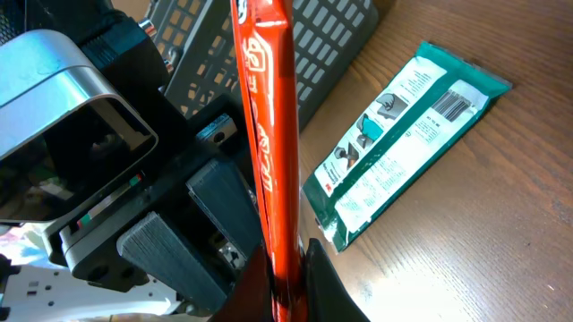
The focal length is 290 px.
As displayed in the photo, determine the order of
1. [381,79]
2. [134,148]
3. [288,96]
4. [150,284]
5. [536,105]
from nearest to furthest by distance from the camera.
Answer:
1. [288,96]
2. [134,148]
3. [536,105]
4. [150,284]
5. [381,79]

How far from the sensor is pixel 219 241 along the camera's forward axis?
0.143m

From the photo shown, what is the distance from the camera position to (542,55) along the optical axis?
313 millimetres

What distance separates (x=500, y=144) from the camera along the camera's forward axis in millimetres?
321

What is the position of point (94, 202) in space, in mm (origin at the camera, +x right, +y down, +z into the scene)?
(-76, 17, 116)

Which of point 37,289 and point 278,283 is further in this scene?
point 37,289

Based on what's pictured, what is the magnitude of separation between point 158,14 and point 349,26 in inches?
14.21

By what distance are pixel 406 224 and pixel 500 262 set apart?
0.341 feet

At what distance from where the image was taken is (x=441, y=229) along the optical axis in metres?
0.343

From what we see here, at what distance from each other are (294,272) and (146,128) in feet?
0.197

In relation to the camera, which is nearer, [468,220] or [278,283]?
[278,283]

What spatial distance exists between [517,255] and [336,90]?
35.4 centimetres

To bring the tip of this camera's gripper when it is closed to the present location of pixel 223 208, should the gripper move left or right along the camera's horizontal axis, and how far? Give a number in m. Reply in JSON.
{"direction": "left", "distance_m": 0.023}

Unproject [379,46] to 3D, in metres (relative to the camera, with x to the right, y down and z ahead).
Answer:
(0.157, -0.186, 0.478)

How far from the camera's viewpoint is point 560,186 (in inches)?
10.89

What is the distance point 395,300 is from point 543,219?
0.184m

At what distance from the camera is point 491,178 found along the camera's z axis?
0.319 metres

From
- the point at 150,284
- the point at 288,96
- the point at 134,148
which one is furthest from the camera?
the point at 150,284

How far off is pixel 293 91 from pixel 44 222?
95 mm

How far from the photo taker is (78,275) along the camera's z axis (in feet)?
0.357

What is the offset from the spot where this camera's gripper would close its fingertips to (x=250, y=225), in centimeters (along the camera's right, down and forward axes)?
(-1.3, -0.9, 1.8)

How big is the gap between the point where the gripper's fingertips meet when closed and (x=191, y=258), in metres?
0.037

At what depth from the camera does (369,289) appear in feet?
1.283

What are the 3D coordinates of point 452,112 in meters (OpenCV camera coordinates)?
(0.205, -0.057, 0.350)

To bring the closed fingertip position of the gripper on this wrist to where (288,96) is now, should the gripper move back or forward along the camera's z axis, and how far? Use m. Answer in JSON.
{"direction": "back", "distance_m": 0.034}

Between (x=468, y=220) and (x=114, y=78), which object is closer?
(x=114, y=78)

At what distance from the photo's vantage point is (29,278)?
32.3 cm
